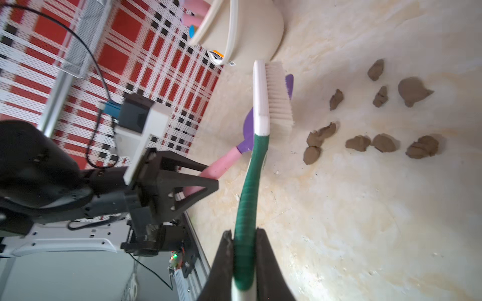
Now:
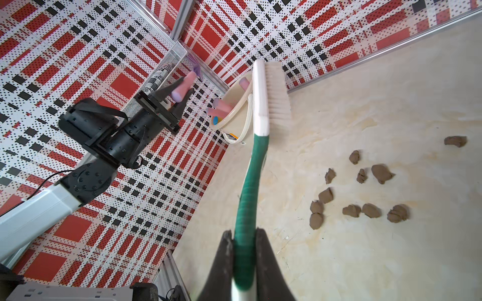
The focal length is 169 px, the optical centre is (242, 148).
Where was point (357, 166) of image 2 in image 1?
[377, 83]
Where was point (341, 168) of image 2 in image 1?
[353, 87]
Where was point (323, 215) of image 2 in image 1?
[320, 149]
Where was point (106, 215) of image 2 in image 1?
[99, 153]
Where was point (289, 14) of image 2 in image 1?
out of view
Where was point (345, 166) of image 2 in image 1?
[360, 85]
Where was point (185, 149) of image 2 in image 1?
[171, 77]
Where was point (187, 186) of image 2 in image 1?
[180, 120]
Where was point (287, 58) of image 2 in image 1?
out of view
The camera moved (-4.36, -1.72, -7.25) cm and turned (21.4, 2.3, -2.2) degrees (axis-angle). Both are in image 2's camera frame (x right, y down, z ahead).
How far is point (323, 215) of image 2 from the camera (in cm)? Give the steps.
Match in image 1: (320, 149)
Lens distortion: small
Without the rotation = (320, 149) rotated by (-21.4, -2.3, 2.2) degrees = (316, 218)
Shift in x = 316 - 323 = -7 px, too small to triangulate
Depth: about 32.0 cm
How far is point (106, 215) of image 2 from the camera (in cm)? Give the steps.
Match in image 1: (99, 153)
Lens distortion: small
Without the rotation = (99, 153) rotated by (-21.4, -2.3, 2.2) degrees = (73, 215)
Shift in x = 73 - 106 = -33 px
Pixels from centre = 73 - 242 = -169 px
Depth = (focal length * move right - pixels from centre * move ahead) / shift = (169 * (-4.36) - (-169) * (-7.25)) / (-33) = (-736.84 - 1225.25) / (-33) = -1962.09 / (-33) = 59.5 cm
